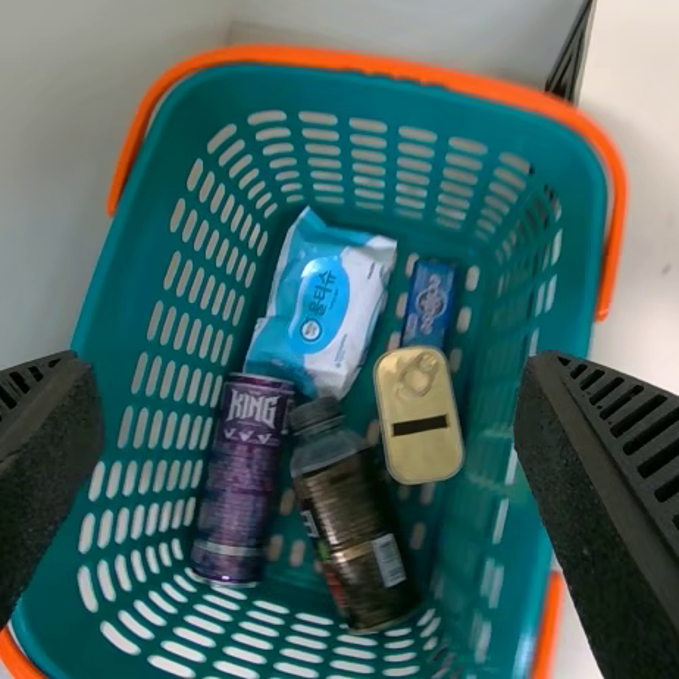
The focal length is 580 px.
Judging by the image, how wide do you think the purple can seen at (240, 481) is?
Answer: 5.5 centimetres
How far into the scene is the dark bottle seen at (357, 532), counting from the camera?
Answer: 39.6 centimetres
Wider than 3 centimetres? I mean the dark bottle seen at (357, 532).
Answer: yep
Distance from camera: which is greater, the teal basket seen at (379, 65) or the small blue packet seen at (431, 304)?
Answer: the small blue packet
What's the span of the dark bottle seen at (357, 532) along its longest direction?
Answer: 16.2 centimetres
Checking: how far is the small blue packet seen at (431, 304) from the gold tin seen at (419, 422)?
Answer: 9.9 centimetres
